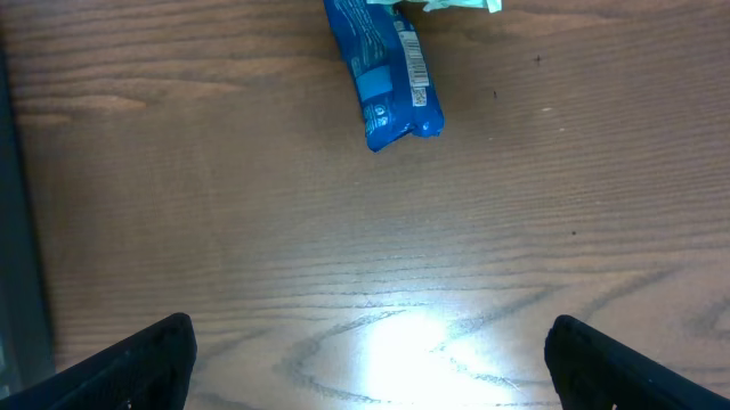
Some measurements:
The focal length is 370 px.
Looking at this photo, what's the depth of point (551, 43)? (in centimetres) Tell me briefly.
Looking through the camera, point (551, 43) is about 26.1 centimetres away.

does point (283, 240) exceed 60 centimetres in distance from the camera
no

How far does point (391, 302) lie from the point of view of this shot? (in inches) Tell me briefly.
Seen from the camera, point (391, 302) lies at a depth of 10.9 inches.

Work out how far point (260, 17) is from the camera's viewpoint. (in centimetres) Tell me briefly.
The depth of point (260, 17) is 26.7 centimetres.

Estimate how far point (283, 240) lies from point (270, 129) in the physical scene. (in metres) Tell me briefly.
The Euclidean distance from point (270, 129) to point (283, 240) measures 0.083 metres.

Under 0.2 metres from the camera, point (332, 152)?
no

